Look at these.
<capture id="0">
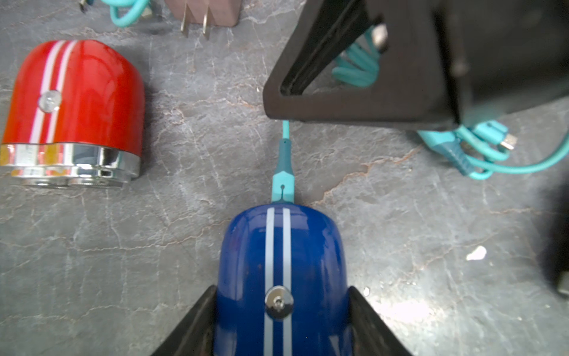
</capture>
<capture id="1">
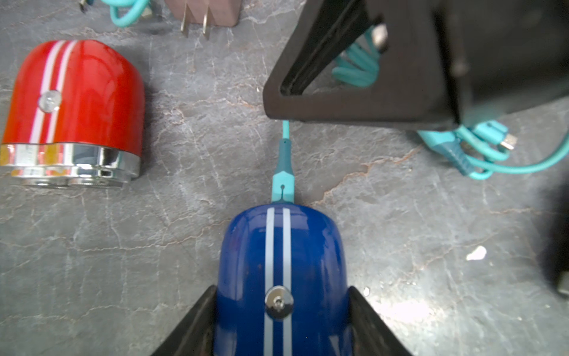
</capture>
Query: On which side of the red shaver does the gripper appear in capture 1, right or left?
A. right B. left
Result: A.
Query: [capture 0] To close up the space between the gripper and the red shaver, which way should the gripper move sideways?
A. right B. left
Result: B.
